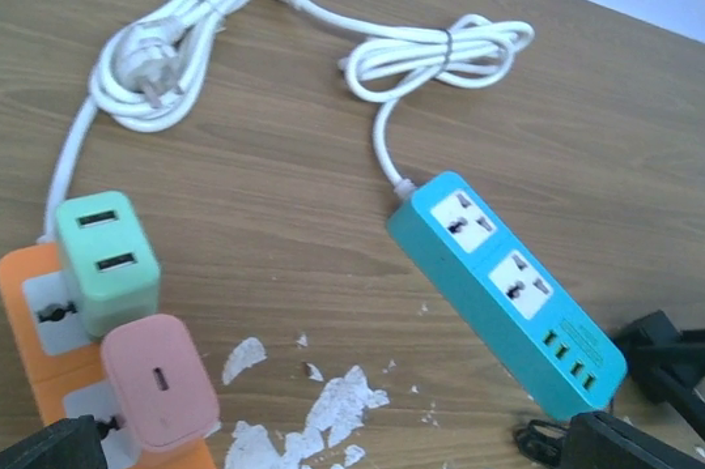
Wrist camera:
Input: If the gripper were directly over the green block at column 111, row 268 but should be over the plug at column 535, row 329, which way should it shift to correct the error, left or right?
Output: right
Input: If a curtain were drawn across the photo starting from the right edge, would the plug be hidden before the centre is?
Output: yes
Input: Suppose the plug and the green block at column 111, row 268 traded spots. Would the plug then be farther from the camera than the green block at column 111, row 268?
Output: no
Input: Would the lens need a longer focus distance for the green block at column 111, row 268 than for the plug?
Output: no
